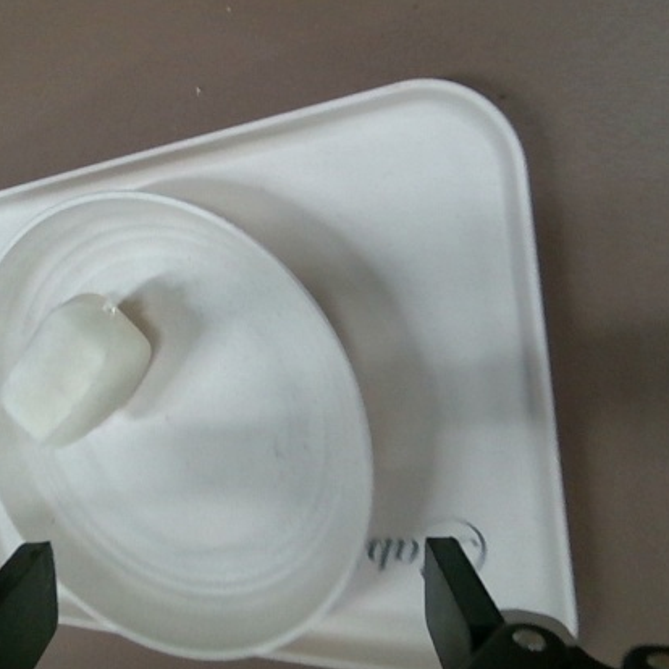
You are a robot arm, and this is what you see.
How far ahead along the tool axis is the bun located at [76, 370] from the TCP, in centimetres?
8.6 centimetres.
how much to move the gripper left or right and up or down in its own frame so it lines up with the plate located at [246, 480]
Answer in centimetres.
Left: 0.3 centimetres / down: 2.0 centimetres.
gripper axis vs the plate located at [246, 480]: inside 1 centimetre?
No.
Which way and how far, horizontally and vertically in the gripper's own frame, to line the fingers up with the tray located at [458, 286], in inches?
Right: 2.8 inches / up: 2.6 inches.
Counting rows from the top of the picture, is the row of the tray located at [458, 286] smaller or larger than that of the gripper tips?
Smaller.
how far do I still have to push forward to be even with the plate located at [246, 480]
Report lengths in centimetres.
10.3 centimetres.
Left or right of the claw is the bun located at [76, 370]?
Left.
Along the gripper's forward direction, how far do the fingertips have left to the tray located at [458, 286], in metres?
0.059 metres.
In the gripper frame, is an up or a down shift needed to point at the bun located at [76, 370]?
Up.
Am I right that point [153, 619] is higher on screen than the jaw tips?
No.
